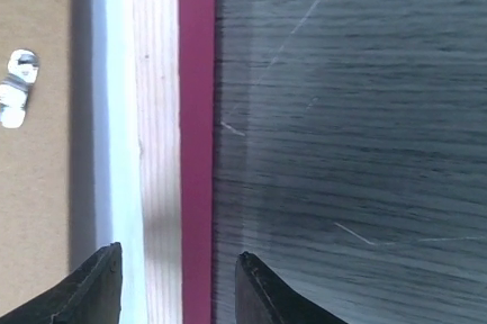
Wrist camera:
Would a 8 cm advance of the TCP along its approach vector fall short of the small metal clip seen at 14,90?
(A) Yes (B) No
(B) No

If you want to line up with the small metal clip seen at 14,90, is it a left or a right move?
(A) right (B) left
(B) left

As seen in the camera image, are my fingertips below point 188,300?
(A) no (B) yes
(A) no

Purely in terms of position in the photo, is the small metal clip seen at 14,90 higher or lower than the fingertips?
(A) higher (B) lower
(A) higher

